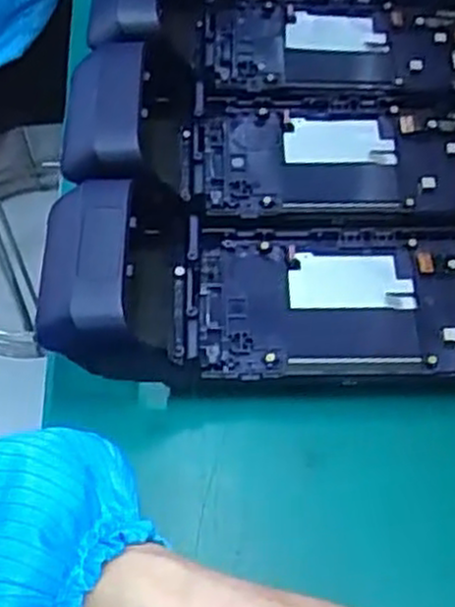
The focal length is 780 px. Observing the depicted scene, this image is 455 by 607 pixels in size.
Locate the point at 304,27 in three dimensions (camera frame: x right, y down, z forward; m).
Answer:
(0.044, -0.157, 0.463)

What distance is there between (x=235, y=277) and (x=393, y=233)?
7.9 centimetres

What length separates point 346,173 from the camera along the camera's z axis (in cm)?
40.3

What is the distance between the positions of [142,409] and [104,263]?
0.241 feet

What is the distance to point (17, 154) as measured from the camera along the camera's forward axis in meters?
1.321

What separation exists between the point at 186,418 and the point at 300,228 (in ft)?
0.351

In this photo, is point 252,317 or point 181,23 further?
point 181,23

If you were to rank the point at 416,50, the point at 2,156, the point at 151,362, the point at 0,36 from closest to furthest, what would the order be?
the point at 151,362 → the point at 416,50 → the point at 0,36 → the point at 2,156

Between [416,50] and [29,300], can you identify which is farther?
[29,300]

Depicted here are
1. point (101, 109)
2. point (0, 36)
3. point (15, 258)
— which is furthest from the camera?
point (15, 258)

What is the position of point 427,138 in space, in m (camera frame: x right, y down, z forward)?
(0.103, -0.084, 0.412)

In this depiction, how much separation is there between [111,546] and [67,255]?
0.434ft

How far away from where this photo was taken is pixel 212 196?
387 millimetres

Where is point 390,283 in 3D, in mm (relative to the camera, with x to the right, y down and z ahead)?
(75, -9, 363)

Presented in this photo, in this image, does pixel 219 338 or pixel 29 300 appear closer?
pixel 219 338

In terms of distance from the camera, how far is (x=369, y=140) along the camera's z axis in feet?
1.360

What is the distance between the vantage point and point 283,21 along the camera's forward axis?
465 millimetres

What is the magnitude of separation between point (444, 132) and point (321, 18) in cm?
10.8

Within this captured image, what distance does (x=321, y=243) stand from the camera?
37.5 cm

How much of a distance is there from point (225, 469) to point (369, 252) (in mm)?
124

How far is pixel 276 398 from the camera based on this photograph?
0.343 metres

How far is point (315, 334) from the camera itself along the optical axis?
349 mm

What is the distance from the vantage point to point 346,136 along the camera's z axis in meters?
0.416
